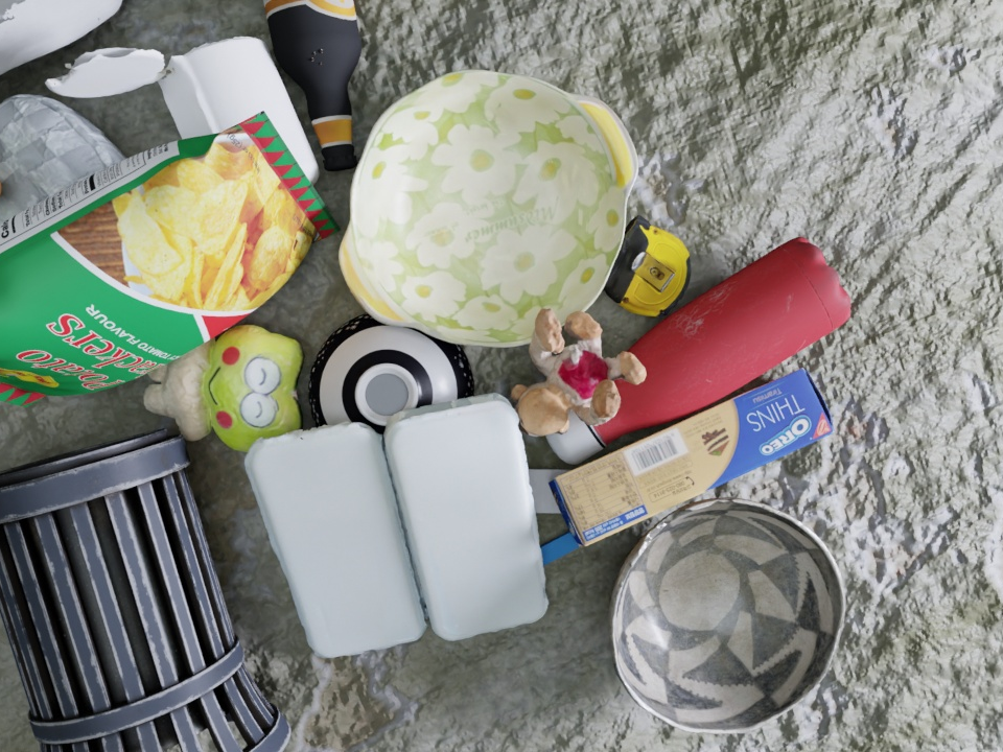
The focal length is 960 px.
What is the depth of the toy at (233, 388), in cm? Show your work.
Edges: (143, 394), (297, 394)
True size across the line of sight ≈ 11.0 cm
Apparent size = 297 - 143 = 154 px
Distance from the camera = focal length × true size / apparent size = 960 × 11.0 / 154 = 68.6 cm
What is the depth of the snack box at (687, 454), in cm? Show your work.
Edges: (543, 547), (829, 419)
True size across the line of sight ≈ 23.3 cm
Apparent size = √((829 - 543)² + (547 - 419)²) = 313 px
Distance from the camera = focal length × true size / apparent size = 960 × 23.3 / 313 = 71.5 cm
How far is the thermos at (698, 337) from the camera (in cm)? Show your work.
Edges: (550, 446), (834, 270)
True size across the line of sight ≈ 24.6 cm
Apparent size = √((834 - 550)² + (446 - 270)²) = 334 px
Distance from the camera = focal length × true size / apparent size = 960 × 24.6 / 334 = 70.7 cm
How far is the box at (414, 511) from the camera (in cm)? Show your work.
Edges: (270, 545), (532, 493)
True size across the line of sight ≈ 19.1 cm
Apparent size = √((532 - 270)² + (545 - 493)²) = 267 px
Distance from the camera = focal length × true size / apparent size = 960 × 19.1 / 267 = 68.7 cm
